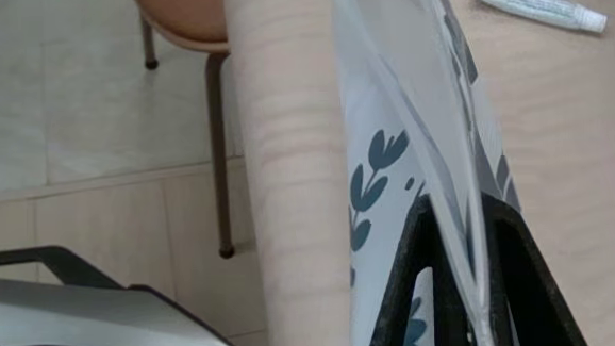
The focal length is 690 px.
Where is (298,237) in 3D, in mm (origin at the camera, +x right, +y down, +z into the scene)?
(-2, 29, 307)

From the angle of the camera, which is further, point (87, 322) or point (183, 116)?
point (183, 116)

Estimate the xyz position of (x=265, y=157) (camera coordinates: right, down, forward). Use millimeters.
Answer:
(-18, -7, 336)

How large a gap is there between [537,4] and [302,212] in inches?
6.64

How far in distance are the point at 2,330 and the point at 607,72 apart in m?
0.726

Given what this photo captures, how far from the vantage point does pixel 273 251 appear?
1.029 feet

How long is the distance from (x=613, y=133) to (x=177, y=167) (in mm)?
999

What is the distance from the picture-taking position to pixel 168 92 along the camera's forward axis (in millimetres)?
1343

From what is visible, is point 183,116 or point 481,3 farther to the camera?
point 183,116

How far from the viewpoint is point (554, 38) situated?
0.356 m

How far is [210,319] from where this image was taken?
3.592 ft

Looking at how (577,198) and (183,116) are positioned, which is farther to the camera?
(183,116)

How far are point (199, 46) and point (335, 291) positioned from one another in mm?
528

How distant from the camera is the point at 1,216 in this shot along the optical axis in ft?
4.005

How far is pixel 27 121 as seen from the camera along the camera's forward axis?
132.1 cm

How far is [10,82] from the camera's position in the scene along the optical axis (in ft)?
4.495

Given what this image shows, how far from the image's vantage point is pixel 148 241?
1.182 metres
